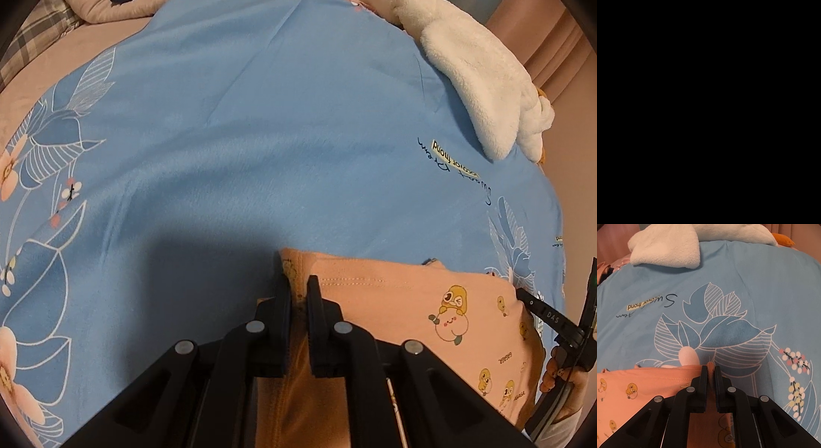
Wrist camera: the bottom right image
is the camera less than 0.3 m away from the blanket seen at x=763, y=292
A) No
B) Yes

B) Yes

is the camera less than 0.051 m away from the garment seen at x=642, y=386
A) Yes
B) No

B) No

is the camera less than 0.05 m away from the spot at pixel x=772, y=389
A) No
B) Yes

A) No

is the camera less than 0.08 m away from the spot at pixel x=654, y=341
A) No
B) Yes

A) No

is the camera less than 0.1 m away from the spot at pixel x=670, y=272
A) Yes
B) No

B) No

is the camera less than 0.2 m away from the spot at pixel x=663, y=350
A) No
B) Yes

B) Yes

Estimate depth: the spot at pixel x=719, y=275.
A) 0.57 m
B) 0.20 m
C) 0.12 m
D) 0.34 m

B) 0.20 m

